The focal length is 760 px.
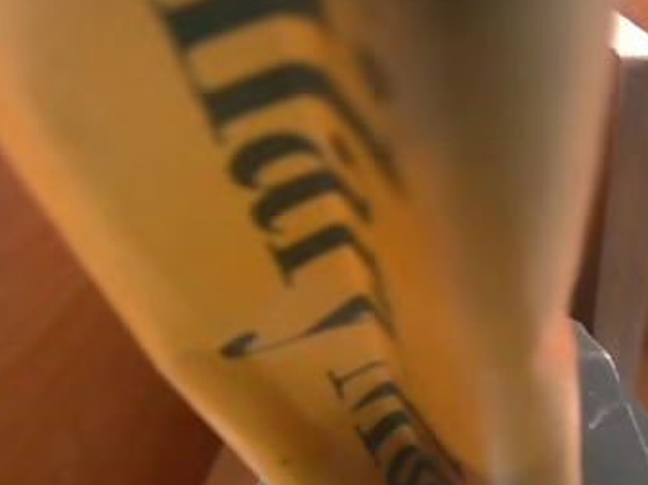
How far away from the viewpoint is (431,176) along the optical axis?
45 mm

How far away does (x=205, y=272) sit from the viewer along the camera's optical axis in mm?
46

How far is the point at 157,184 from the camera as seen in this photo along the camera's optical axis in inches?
1.68

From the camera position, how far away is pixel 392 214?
0.046m

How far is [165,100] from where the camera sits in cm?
4.1

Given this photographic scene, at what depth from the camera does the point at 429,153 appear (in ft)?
0.146

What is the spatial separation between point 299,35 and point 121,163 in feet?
0.039

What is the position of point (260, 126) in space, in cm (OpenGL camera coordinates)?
(-0.3, 0.6, -4.3)

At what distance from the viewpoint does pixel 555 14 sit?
4.2 cm

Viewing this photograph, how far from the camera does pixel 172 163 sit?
0.042 m

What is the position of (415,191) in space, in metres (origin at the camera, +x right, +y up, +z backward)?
(0.006, 0.003, -0.046)

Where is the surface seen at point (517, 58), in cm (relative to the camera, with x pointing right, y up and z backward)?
(1.1, 1.0, -4.2)

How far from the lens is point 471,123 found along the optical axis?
4.4cm

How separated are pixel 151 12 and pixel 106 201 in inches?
0.41

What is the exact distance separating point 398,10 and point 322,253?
0.048 ft
